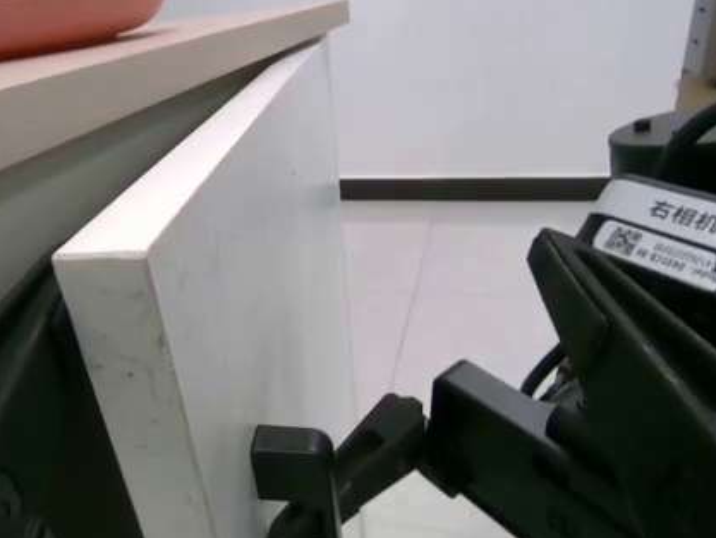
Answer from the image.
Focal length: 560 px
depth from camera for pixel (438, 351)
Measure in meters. 1.40 m
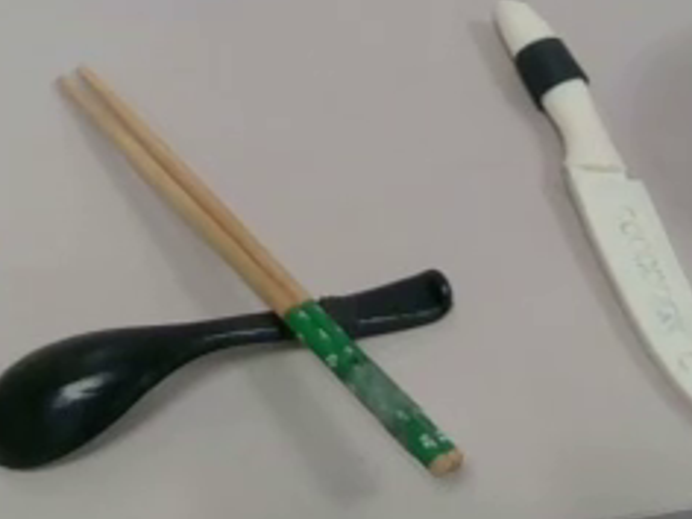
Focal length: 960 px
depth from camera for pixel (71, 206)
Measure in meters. 0.37 m
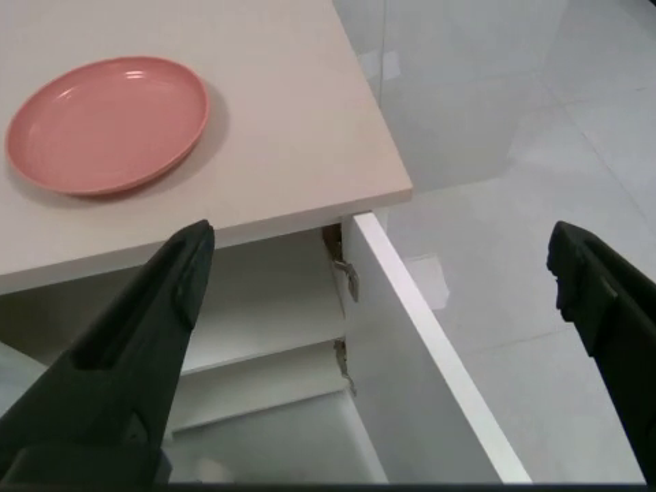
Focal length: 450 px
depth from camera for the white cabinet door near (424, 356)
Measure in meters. 0.31 m
